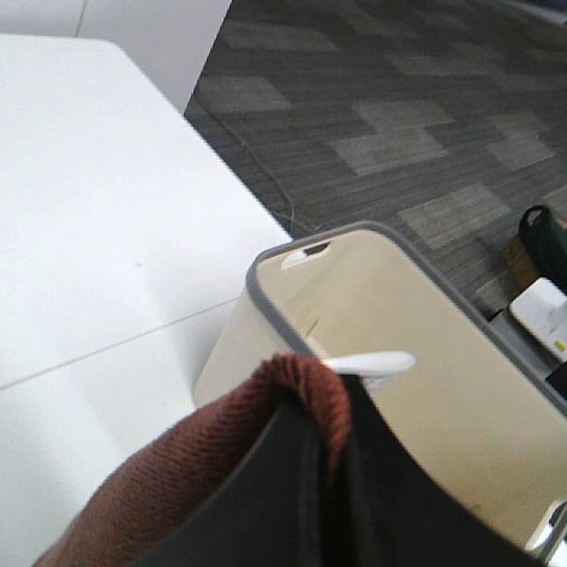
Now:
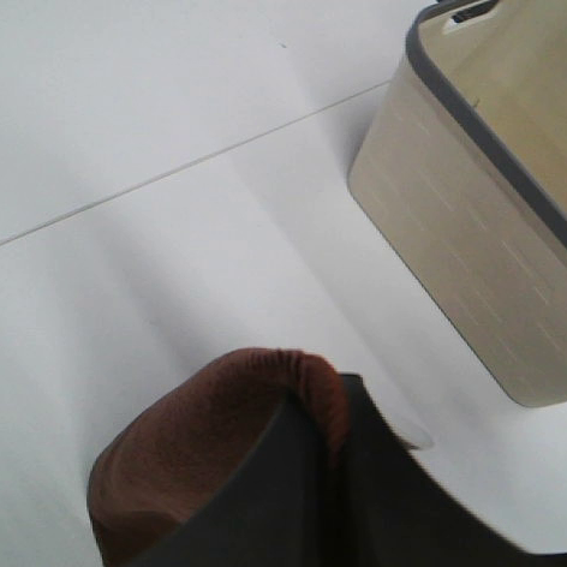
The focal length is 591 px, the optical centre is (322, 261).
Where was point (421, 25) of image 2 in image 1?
[259, 265]
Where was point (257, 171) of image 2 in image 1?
[99, 386]
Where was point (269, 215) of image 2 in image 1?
[108, 434]
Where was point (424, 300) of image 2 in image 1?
hidden
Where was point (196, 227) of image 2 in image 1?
[24, 451]
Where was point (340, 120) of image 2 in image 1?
[189, 334]
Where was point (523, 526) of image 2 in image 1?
out of view
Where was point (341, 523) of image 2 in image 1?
on the gripper
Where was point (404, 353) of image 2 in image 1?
out of view
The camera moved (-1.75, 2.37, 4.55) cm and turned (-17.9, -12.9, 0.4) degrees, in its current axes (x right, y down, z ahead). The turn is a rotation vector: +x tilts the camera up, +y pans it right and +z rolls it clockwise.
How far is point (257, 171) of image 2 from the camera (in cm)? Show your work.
Match in image 1: (99, 386)
Lens distortion: small
With the camera's turn undone = (99, 386) rotated by (17.9, 12.9, -0.4) degrees = (245, 198)
Disparity in y = 198 - 171 = 27 px
Pixels from centre = 198 - 261 = -63 px
Depth = (focal length * move down - pixels from centre * move ahead) / disparity = (591 * 2.37 - (-63) * 4.55) / 27 = (1400.67 - (-286.65)) / 27 = 1687.32 / 27 = 62.5 cm
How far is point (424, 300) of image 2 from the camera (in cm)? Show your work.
Match in image 1: hidden, so can't triangulate
Depth: about 62.7 cm
